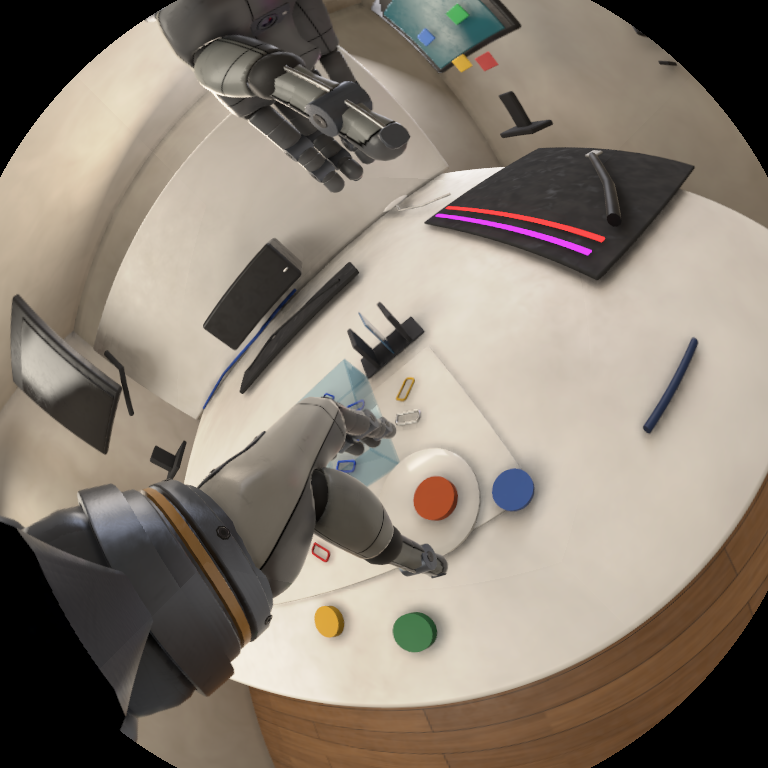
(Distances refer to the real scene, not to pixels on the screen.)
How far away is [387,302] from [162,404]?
8.943ft

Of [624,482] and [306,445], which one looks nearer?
[306,445]

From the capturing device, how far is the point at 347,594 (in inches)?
9.43

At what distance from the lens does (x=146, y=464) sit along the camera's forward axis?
1.507 m

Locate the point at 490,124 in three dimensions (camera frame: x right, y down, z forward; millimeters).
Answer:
(839, -2045, 1219)

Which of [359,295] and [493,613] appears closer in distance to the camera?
[493,613]

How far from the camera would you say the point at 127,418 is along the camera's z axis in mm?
1548

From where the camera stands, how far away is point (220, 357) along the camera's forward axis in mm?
1210

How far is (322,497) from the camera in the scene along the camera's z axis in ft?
0.290

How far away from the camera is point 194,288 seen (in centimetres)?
95.8

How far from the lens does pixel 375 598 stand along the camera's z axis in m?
0.219

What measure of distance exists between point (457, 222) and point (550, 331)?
0.406 meters

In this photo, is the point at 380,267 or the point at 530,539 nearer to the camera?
the point at 530,539

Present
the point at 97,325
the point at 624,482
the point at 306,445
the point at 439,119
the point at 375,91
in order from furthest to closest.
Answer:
the point at 97,325 → the point at 439,119 → the point at 375,91 → the point at 624,482 → the point at 306,445

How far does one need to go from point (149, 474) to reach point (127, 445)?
323 mm

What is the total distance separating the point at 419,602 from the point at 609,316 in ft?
1.196

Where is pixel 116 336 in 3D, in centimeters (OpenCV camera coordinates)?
(-148.0, -26.3, 89.6)

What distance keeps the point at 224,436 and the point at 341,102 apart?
98.1 centimetres

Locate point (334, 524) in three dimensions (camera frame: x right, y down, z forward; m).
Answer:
(-0.018, 0.052, 0.087)

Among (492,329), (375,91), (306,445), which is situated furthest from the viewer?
(375,91)

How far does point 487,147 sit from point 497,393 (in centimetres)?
248.3

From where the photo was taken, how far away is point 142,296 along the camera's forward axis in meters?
0.861

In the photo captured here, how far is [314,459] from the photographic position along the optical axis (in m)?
0.097
